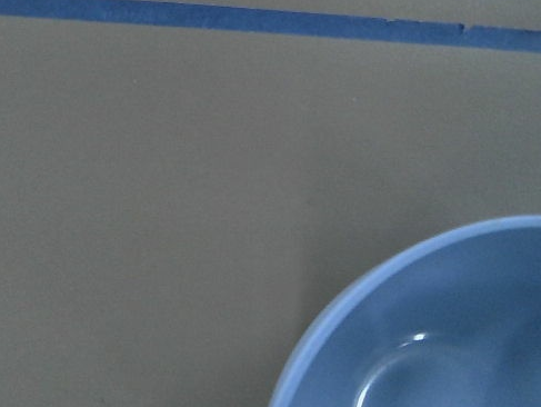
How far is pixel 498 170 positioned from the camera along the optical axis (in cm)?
21.0

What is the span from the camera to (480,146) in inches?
8.26

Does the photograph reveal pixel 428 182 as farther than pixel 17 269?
Yes

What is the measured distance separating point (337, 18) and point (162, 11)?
0.223ft

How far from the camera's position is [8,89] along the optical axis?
0.186 m

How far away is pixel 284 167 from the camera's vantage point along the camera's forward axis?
7.81 inches

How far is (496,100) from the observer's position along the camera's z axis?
0.212 metres

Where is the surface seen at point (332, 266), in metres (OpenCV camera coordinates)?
(0.024, 0.024, 0.198)

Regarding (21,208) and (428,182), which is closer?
(21,208)

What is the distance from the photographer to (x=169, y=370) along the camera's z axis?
186mm

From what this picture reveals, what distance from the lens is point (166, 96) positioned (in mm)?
194

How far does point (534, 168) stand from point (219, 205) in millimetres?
127

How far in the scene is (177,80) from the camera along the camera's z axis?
0.195m

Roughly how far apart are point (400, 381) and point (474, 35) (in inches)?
5.49

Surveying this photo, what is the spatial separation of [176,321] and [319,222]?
6.5 cm

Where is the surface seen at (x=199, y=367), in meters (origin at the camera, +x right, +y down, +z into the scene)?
(-0.026, 0.060, 0.188)

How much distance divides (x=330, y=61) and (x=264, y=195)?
5.9 cm

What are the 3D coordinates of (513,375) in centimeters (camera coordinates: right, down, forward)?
(8.8, 6.3, 19.1)

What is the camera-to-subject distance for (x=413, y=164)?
8.08 inches

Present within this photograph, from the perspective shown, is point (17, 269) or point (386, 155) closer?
point (17, 269)

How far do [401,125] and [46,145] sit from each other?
0.445ft
